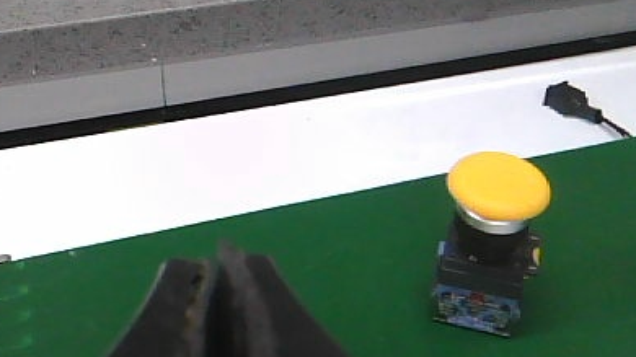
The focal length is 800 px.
### Would you say the yellow button is narrower than 20 millimeters? Yes or no?
no

### Horizontal centring check: should the yellow button move left or right, with the camera held still?
left

